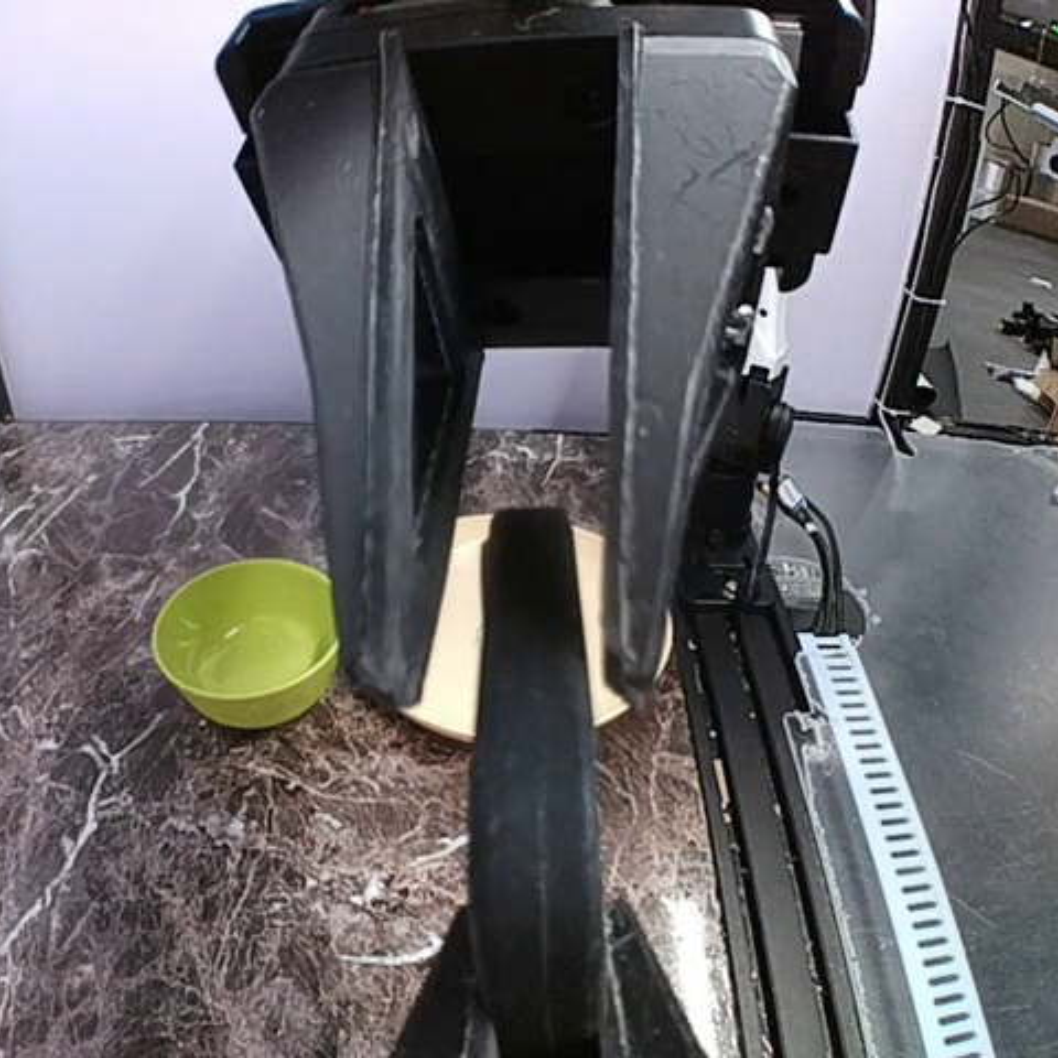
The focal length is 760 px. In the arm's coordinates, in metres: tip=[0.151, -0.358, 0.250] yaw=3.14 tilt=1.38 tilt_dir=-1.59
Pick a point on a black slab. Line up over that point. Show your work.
Black slab: pixel (536, 840)
Where the gripper would land: (547, 933)
Offset right in the picture ≈ -0.004 m
Offset up in the picture ≈ -0.008 m (measured parallel to the ground, though from here the point appears above the landing spot)
Picture right, in the arm's axes = (cos(yaw), sin(yaw)) = (cos(3.14), sin(3.14)) = (-1.000, 0.002)
Picture up, in the arm's axes = (-sin(yaw), cos(yaw)) = (-0.002, -1.000)
Move = offset right × picture right + offset up × picture up = -0.004 × (-1.000, 0.002) + (-0.008) × (-0.002, -1.000) = (0.004, 0.008) m
Goal = tip + move = (0.151, -0.358) + (0.004, 0.008) = (0.155, -0.350) m
Length of the move = √(0.004² + 0.008²) = 0.009 m
Lined up before the move (within 0.02 m)? 0.009 < 0.02, so yes
